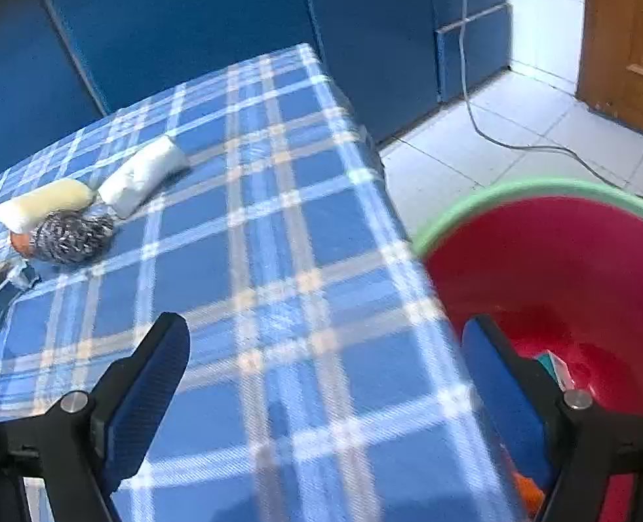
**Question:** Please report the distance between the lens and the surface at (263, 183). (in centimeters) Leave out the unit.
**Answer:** 27.6

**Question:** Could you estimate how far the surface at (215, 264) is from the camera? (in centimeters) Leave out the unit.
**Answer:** 23.9

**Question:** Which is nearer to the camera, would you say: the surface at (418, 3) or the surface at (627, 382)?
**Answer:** surface at (627, 382)

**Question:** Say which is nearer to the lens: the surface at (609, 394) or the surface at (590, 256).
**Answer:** surface at (590, 256)

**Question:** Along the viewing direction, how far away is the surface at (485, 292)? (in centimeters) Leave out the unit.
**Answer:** 31.3

